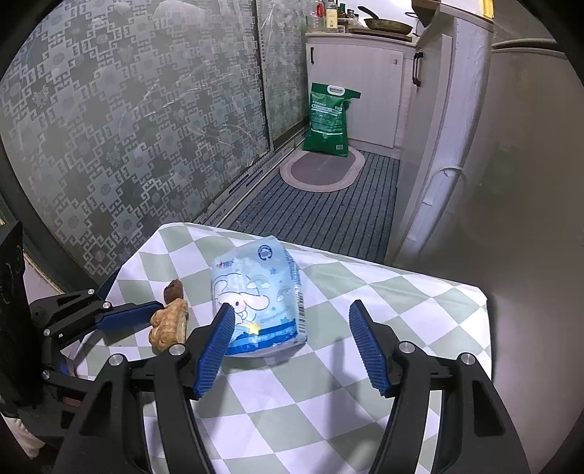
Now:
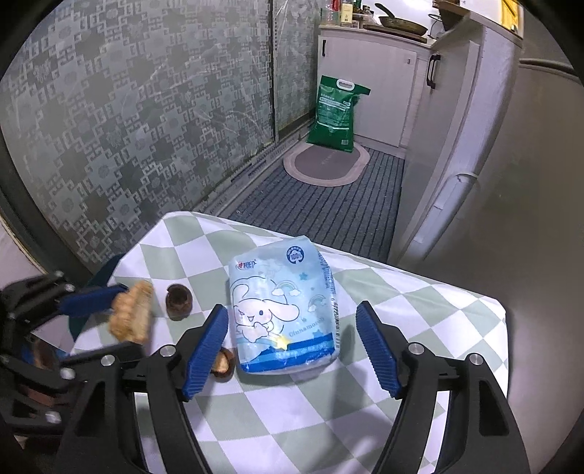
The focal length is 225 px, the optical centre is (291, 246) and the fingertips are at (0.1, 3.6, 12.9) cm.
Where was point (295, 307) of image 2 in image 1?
[265, 297]
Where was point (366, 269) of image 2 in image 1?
[334, 263]
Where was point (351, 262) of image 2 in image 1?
[321, 258]
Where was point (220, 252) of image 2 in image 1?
[206, 255]
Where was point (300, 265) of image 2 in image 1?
[269, 261]
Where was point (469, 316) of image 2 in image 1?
[443, 304]
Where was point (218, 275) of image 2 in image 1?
[205, 275]
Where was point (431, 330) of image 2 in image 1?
[400, 317]
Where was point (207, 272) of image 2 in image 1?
[196, 273]
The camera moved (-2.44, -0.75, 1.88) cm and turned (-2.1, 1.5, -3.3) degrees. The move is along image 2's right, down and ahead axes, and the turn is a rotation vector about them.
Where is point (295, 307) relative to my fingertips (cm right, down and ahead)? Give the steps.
Same point in image 1: (265, 297)
Lens distortion: small
Corrected for the turn = (265, 297) rotated by (2.1, -1.5, 3.3) degrees = (257, 287)
Shift in x = 257 − 295 = -38 px
Pixels from centre = 257 − 291 = -34 px
Depth = (focal length × move right − pixels from centre × move ahead) / shift = (225 × (-2.44) − (-34) × 1.88) / (-38) = (-549 − (-63.92)) / (-38) = -485.08 / (-38) = 12.8 cm
Right of the camera = (x − centre x) × depth / focal length = (295 − 291) × 12.8 / 225 = 0.2 cm
Down from the camera = (y − centre y) × depth / focal length = (307 − 246) × 12.8 / 225 = 3.5 cm
From the fingertips = (right, down, depth) − fingertips = (0.2, 3.5, 12.8) − (0.1, 3.6, 12.9) = (0.1, -0.1, -0.1) cm
Between the fingers? yes
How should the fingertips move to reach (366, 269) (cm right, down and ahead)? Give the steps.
Same point in image 1: (334, 263)
Lens distortion: small
Corrected for the turn = (334, 263) rotated by (2.1, -1.5, 3.3) degrees = (327, 257)
Shift in x = 327 − 366 = -39 px
Pixels from centre = 327 − 291 = 36 px
Depth = (focal length × move right − pixels from centre × move ahead) / shift = (225 × (-2.44) − 36 × 1.88) / (-39) = (-549 − 67.68) / (-39) = -616.68 / (-39) = 15.8 cm
Right of the camera ≈ 5.5 cm
Down from the camera ≈ 1.7 cm
From the fingertips = (right, down, depth) − fingertips = (5.5, 1.7, 15.8) − (0.1, 3.6, 12.9) = (5.4, -1.9, 2.9) cm
Between the fingers? no
